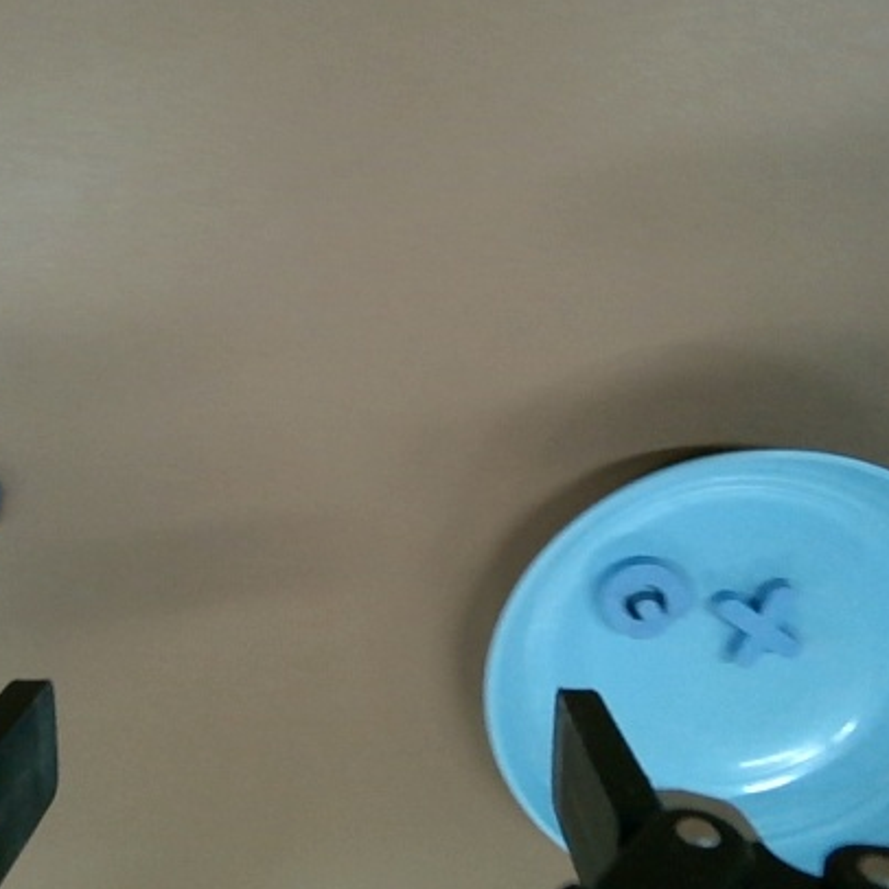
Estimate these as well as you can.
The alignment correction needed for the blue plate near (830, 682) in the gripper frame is 7.8 inches right and 2.5 inches down.
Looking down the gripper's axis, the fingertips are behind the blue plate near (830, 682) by 6.7 inches.
